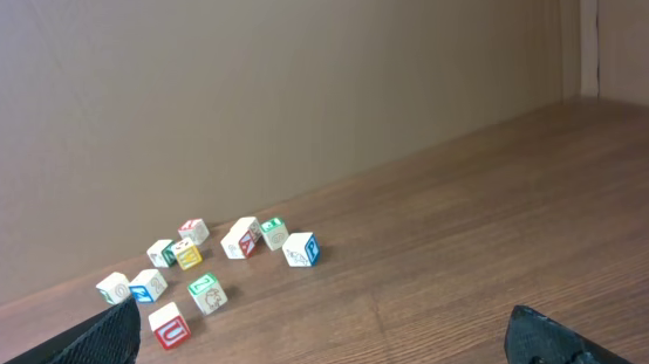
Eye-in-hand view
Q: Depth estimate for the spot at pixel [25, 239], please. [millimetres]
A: Approximately 601 mm.
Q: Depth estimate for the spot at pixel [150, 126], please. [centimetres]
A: Approximately 57.2 cm.
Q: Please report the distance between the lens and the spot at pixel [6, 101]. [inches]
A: Approximately 20.7 in.
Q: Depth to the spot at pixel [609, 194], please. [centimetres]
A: Approximately 40.1 cm.
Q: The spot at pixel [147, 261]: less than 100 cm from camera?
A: Yes.
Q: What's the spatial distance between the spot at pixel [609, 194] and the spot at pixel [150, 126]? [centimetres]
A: Approximately 59.9 cm.
